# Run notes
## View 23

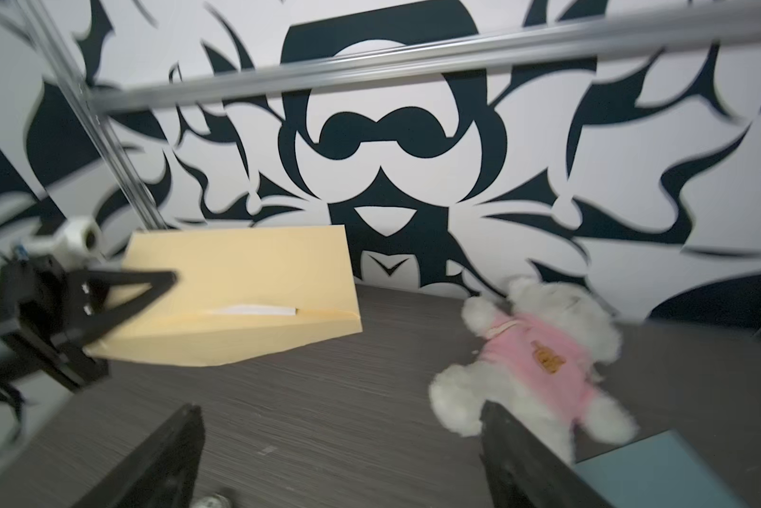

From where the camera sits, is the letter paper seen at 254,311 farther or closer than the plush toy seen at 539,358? Closer.
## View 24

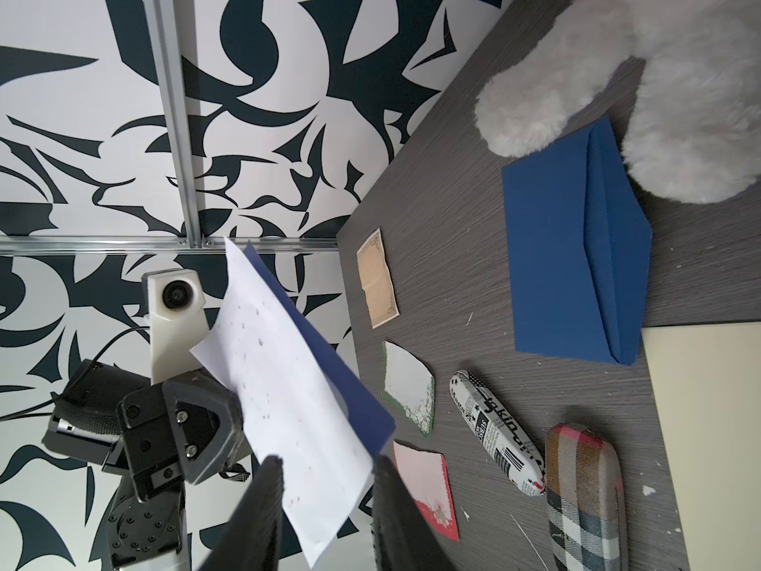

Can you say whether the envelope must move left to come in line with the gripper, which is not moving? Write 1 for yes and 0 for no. 1
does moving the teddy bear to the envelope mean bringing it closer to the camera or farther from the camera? Farther.
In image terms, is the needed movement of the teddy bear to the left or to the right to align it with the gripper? Left.
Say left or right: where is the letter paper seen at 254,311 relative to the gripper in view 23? Left.
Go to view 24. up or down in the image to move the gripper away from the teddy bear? Down.
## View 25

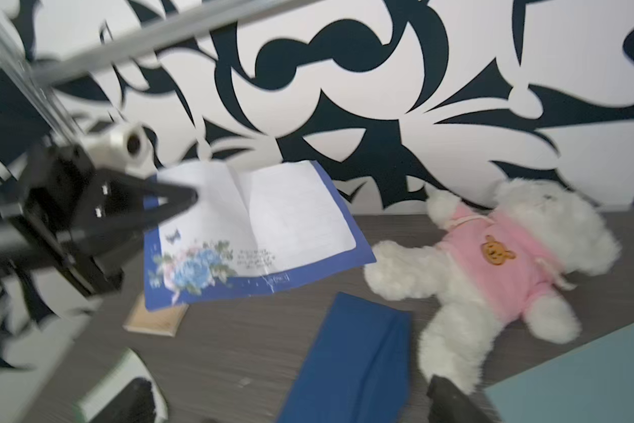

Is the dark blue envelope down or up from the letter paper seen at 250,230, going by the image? Down.
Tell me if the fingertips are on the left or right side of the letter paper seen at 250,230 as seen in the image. Right.
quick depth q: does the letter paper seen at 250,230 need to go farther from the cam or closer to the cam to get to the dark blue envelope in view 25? Farther.
